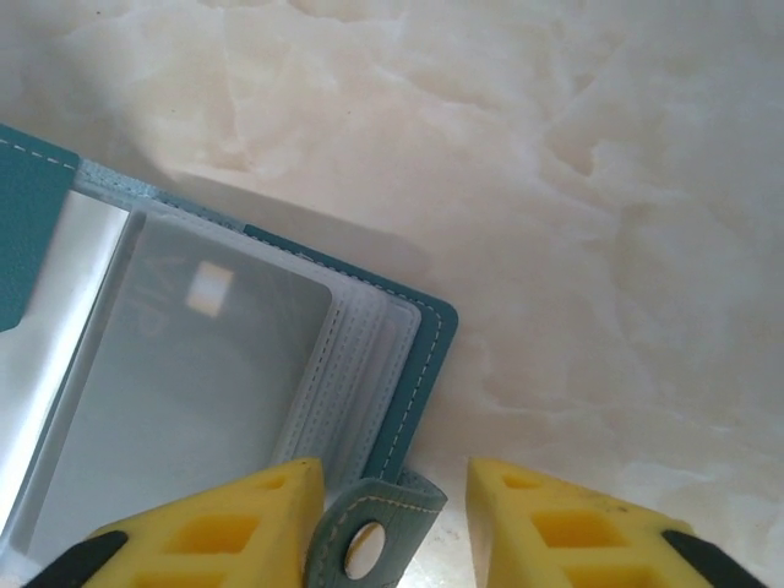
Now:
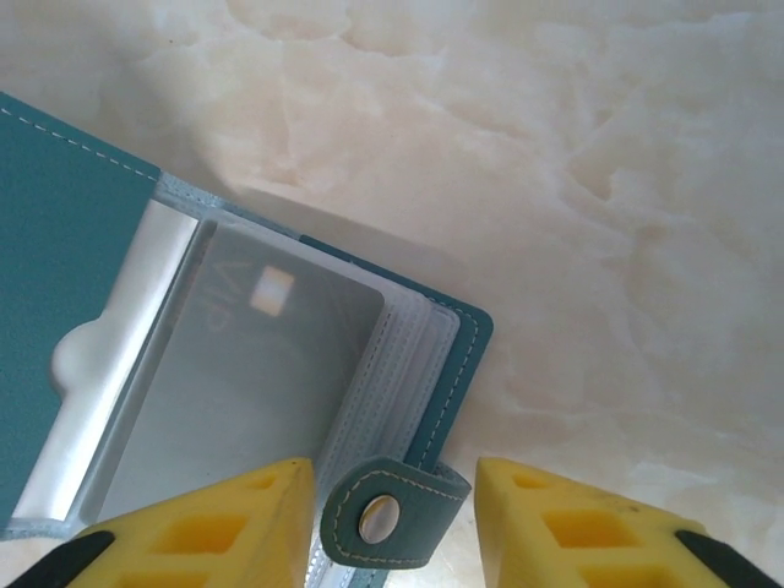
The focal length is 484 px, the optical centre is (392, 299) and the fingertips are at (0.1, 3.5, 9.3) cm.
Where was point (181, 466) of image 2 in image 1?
[123, 486]
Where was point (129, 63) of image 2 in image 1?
[51, 38]
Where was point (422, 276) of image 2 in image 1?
[380, 266]
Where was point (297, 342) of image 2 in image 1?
[239, 345]
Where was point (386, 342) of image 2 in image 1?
[336, 342]
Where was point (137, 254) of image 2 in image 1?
[61, 252]
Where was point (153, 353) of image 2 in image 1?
[84, 361]
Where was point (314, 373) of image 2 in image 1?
[263, 379]
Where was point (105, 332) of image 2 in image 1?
[30, 339]
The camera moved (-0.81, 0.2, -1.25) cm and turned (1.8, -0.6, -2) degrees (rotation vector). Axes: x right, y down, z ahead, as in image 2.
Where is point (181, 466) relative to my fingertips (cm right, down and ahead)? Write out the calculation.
Same point in image 1: (123, 486)
Lens distortion: small
Corrected for the turn = (123, 486) rotated by (-1.8, 0.6, 2) degrees = (120, 493)
Disparity in x = 120 - 181 = -61 px
Pixels from centre = 120 - 392 = -272 px
Depth = (focal length * move right - pixels from centre * move ahead) / disparity = (484 * (-0.81) - (-272) * (-1.25)) / (-61) = (-392.04 - 340) / (-61) = -732.04 / (-61) = 12.0 cm
Right of the camera = (x - centre x) * depth / focal length = (181 - 392) * 12.0 / 484 = -5.2 cm
Down from the camera = (y - centre y) * depth / focal length = (466 - 299) * 12.0 / 484 = 4.1 cm
Offset = (right, down, depth) - fingertips = (-5.2, 4.1, 12.0) - (0.1, 3.5, 9.3) = (-5.3, 0.6, 2.7) cm
Would the fingertips close on that exact spot? no
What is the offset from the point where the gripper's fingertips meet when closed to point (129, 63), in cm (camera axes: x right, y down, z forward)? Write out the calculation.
Same point in image 1: (51, 38)
Lens distortion: small
Corrected for the turn = (51, 38) rotated by (-1.8, 0.6, 2) degrees = (73, 48)
Disparity in x = 73 - 129 = -56 px
Pixels from centre = 73 - 392 = -319 px
Depth = (focal length * move right - pixels from centre * move ahead) / disparity = (484 * (-0.81) - (-319) * (-1.25)) / (-56) = (-392.04 - 398.75) / (-56) = -790.79 / (-56) = 14.1 cm
Right of the camera: about -7.8 cm
Down from the camera: about -7.0 cm
Offset = (right, down, depth) - fingertips = (-7.8, -7.0, 14.1) - (0.1, 3.5, 9.3) = (-7.9, -10.5, 4.8) cm
Would the fingertips close on that exact spot? no
